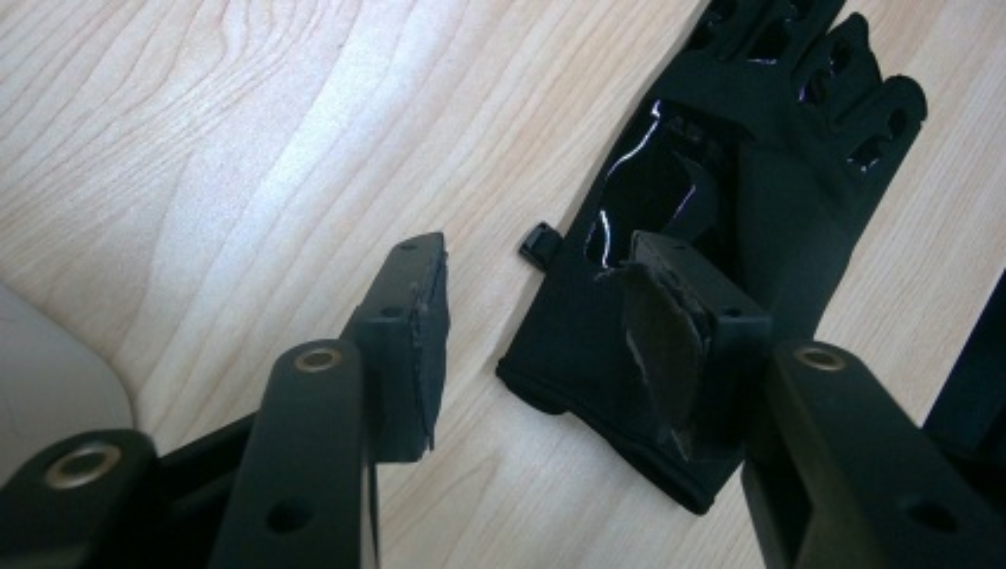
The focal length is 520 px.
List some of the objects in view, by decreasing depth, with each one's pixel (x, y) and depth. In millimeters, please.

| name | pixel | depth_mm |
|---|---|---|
| black glove | [767, 145] | 180 |
| white plastic object | [53, 387] | 112 |

